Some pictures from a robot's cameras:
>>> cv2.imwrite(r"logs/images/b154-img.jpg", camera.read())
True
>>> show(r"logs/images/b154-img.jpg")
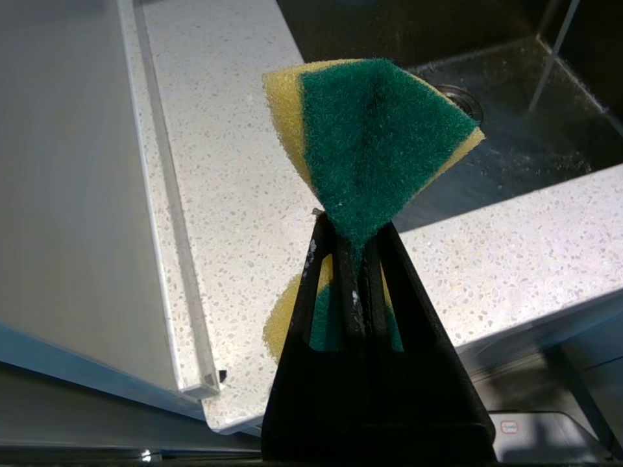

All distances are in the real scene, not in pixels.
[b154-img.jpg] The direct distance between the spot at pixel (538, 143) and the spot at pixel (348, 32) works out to 352 mm.
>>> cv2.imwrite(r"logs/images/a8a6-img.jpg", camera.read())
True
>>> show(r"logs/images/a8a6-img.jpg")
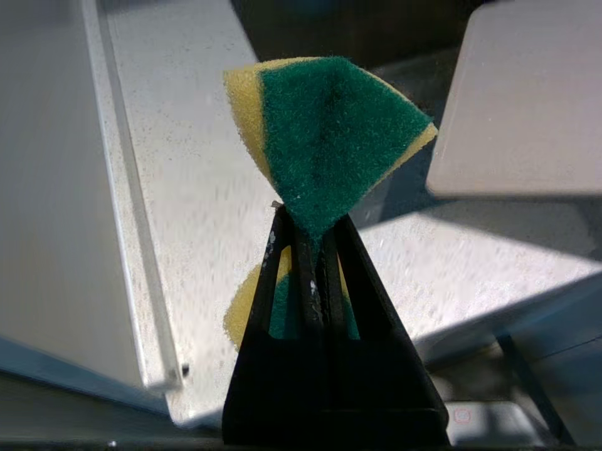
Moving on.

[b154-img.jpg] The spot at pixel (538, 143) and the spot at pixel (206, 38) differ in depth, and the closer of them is the spot at pixel (206, 38).
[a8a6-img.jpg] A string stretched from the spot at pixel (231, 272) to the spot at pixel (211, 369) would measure 80 mm.
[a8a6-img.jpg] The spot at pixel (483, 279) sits 330 mm from the camera.
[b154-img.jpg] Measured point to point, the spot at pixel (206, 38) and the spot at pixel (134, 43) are 90 mm apart.
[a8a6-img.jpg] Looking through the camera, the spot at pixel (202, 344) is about 311 mm away.
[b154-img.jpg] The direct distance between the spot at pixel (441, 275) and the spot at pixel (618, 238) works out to 142 mm.
